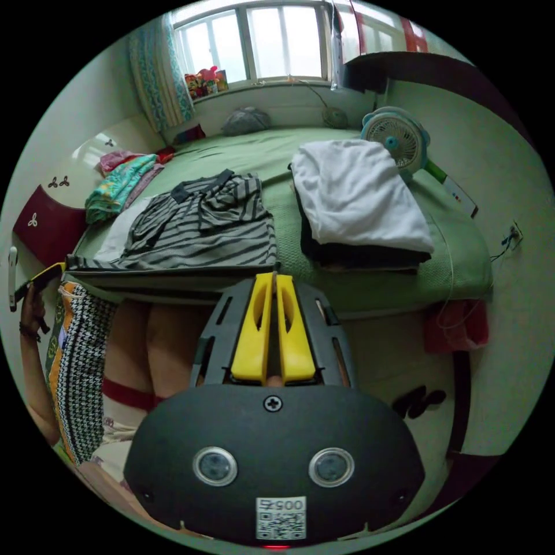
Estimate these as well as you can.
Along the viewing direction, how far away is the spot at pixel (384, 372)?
61.7 centimetres
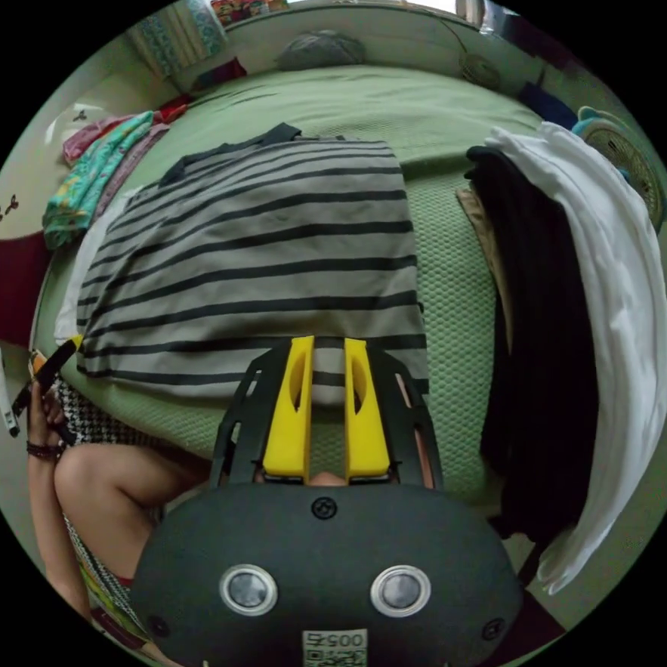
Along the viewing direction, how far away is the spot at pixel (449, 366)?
16.7 centimetres
